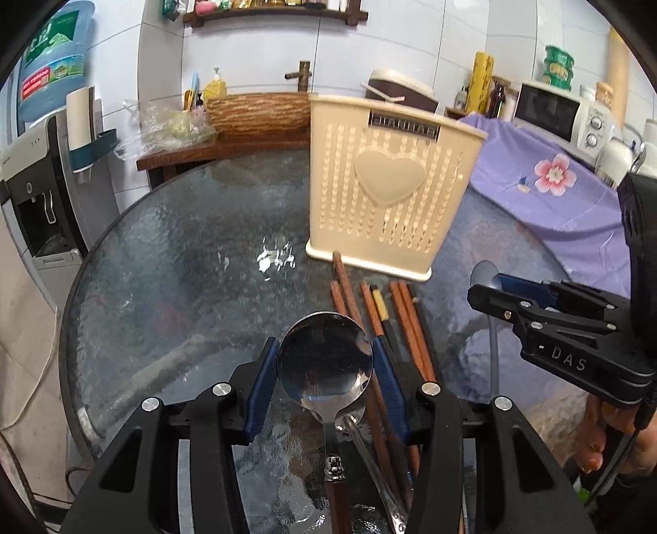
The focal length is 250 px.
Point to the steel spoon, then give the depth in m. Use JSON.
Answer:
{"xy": [325, 362], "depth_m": 0.108}

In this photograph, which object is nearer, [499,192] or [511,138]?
[499,192]

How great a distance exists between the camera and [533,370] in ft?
0.559

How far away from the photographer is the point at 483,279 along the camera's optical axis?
0.168m

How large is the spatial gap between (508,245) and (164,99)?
3.740 ft

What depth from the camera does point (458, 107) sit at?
958 mm

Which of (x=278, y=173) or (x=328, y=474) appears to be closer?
(x=328, y=474)

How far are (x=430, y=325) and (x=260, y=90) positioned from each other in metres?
1.133

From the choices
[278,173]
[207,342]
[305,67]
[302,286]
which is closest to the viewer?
[207,342]

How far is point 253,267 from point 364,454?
0.629 ft

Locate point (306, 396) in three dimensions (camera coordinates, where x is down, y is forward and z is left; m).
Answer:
(0.054, 0.104, 0.010)

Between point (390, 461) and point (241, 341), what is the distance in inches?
5.28

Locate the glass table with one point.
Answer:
[156, 263]

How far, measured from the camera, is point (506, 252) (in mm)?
323

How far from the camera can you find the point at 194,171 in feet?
1.466

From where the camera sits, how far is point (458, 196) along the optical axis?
181 mm

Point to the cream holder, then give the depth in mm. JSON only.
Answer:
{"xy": [386, 193], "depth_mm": 196}

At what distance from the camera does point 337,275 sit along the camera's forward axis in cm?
24.3

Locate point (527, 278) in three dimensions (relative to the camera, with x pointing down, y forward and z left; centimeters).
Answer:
(0.3, 27.7, -28.5)

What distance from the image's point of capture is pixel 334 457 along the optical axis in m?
0.091
